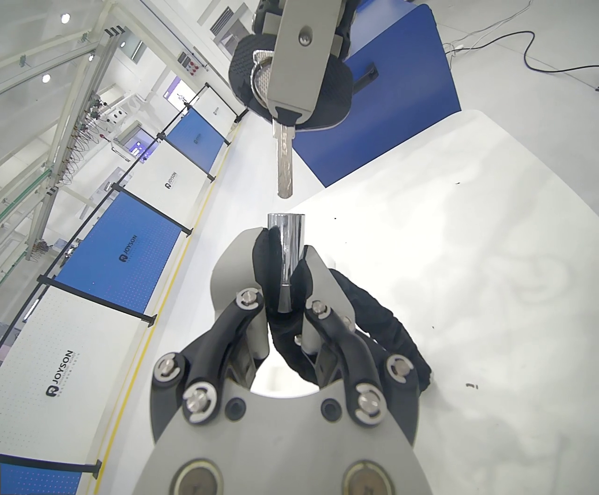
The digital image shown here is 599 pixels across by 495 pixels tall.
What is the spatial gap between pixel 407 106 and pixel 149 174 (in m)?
3.841

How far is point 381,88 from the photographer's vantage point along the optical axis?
0.508 meters

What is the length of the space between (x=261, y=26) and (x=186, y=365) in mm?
150

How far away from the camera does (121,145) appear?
14.558 feet

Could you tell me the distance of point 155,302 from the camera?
9.316 feet

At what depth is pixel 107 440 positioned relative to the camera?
2057 millimetres

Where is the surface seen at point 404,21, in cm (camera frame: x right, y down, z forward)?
(23.6, -46.2, 41.2)

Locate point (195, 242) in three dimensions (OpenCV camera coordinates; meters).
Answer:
(-1.300, -0.137, 3.184)

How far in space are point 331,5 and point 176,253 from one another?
3625mm

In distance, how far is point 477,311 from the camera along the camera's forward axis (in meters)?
0.279

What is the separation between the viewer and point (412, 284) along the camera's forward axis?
1.162 feet

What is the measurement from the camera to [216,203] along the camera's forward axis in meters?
3.472

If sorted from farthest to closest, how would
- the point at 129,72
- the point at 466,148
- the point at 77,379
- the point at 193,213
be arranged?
the point at 129,72, the point at 193,213, the point at 77,379, the point at 466,148

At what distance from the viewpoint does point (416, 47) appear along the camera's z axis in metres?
0.441

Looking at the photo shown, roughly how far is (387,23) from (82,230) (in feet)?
11.728

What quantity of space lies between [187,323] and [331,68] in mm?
2330

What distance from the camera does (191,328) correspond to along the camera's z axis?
1994 mm

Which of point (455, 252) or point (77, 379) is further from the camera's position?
point (77, 379)

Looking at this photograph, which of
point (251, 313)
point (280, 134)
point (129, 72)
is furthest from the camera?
point (129, 72)

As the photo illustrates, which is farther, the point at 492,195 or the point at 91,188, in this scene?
the point at 91,188

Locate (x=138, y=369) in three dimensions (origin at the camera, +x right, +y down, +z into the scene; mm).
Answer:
(-1609, 1268, 2338)

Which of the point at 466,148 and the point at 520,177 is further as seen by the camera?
the point at 466,148

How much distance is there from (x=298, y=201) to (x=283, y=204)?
19.3cm
